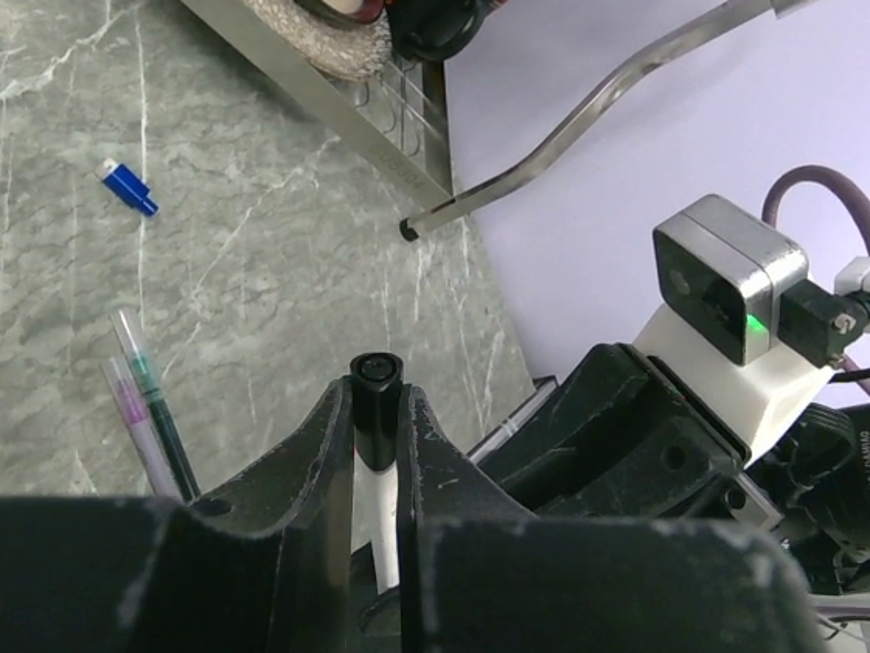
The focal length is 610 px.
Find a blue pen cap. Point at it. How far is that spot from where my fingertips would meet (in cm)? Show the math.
Where the fingertips would meet: at (382, 398), depth ≈ 14.9 cm
Blue pen cap: at (117, 174), depth ≈ 35.6 cm
Forward = object depth - fingertip depth = 35.6 - 14.9 = 20.7 cm
Right of the fingertips ≈ -16.5 cm
Down from the fingertips ≈ -10.7 cm
Total distance = √(forward² + right² + down²) = √(20.7² + (-16.5)² + (-10.7)²) = 28.6 cm
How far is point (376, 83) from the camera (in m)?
0.58
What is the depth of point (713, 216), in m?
0.19
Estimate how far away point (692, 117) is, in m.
0.63
